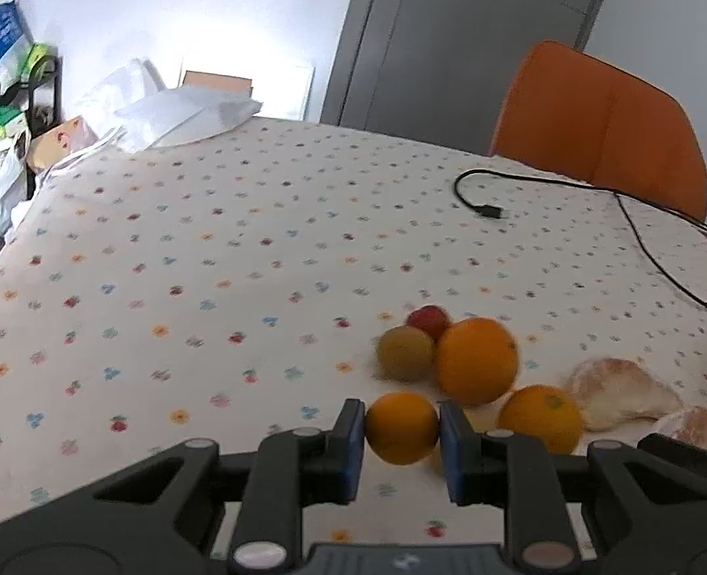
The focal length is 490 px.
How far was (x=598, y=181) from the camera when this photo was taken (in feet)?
2.623

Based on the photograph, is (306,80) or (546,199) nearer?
(546,199)

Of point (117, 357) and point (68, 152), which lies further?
point (68, 152)

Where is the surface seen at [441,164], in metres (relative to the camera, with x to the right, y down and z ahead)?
(0.088, -0.126, 0.490)

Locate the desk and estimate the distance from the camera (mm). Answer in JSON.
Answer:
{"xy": [159, 276], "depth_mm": 254}

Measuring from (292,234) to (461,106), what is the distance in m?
1.595

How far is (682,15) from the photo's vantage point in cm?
107.9

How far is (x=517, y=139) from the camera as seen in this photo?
0.688 metres

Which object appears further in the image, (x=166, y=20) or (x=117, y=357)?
(x=166, y=20)

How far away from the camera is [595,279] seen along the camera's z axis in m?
0.365

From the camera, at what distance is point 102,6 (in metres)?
1.345

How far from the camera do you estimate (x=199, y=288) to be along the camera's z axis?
255 millimetres

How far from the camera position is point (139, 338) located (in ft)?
0.710

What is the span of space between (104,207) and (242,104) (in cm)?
20.5

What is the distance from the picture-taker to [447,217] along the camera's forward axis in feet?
1.285

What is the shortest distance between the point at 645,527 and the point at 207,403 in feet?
0.578

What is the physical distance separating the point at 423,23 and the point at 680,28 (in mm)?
864

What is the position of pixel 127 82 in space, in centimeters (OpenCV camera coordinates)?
(-72.6, -64.0, 134.1)
